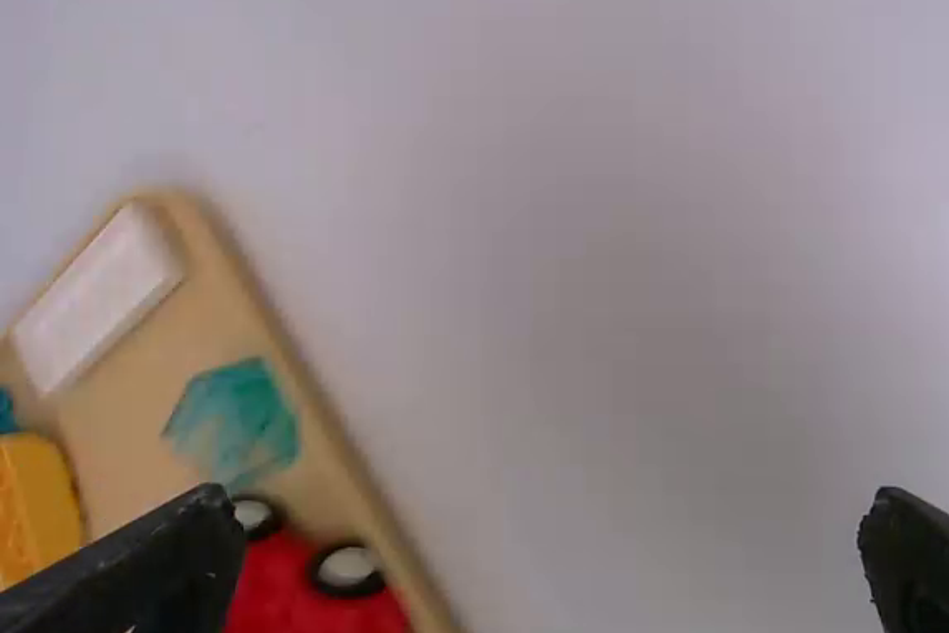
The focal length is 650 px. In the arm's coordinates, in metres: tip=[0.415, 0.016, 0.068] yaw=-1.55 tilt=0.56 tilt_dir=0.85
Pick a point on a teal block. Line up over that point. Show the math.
Teal block: at (236, 418)
Where the gripper would land: (687, 387)
Offset right in the image ~ -0.139 m
Offset up in the image ~ -0.017 m
Image right, in the arm's axes = (cos(yaw), sin(yaw)) = (cos(-1.55), sin(-1.55)) = (0.021, -1.000)
Image up, in the arm's axes = (-sin(yaw), cos(yaw)) = (1.000, 0.021)
Move = offset right * image right + offset up * image up = -0.139 * (0.021, -1.000) + (-0.017) * (1.000, 0.021) = (-0.020, 0.139) m
Goal = tip + move = (0.415, 0.016) + (-0.020, 0.139) = (0.395, 0.155) m
Distance to move = sqrt((-0.020)**2 + 0.139**2) = 0.140 m
Lined up before the move (within 0.02 m)? 0.140 >= 0.02, so no
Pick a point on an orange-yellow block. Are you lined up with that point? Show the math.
Orange-yellow block: at (37, 506)
Where the gripper would land: (687, 387)
Offset right in the image ~ -0.270 m
Offset up in the image ~ -0.072 m
Image right, in the arm's axes = (cos(yaw), sin(yaw)) = (cos(-1.55), sin(-1.55)) = (0.021, -1.000)
Image up, in the arm's axes = (-sin(yaw), cos(yaw)) = (1.000, 0.021)
Move = offset right * image right + offset up * image up = -0.270 * (0.021, -1.000) + (-0.072) * (1.000, 0.021) = (-0.078, 0.268) m
Goal = tip + move = (0.415, 0.016) + (-0.078, 0.268) = (0.337, 0.284) m
Distance to move = sqrt((-0.078)**2 + 0.268**2) = 0.279 m
Lined up (within 0.02 m)? 0.279 >= 0.02, so no
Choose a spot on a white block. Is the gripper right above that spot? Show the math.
White block: at (100, 299)
Where the gripper would land: (687, 387)
Offset right in the image ~ -0.215 m
Offset up in the image ~ 0.018 m
Image right, in the arm's axes = (cos(yaw), sin(yaw)) = (cos(-1.55), sin(-1.55)) = (0.021, -1.000)
Image up, in the arm's axes = (-sin(yaw), cos(yaw)) = (1.000, 0.021)
Move = offset right * image right + offset up * image up = -0.215 * (0.021, -1.000) + 0.018 * (1.000, 0.021) = (0.013, 0.215) m
Goal = tip + move = (0.415, 0.016) + (0.013, 0.215) = (0.428, 0.231) m
Distance to move = sqrt(0.013**2 + 0.215**2) = 0.215 m
Lined up (within 0.02 m)? 0.215 >= 0.02, so no
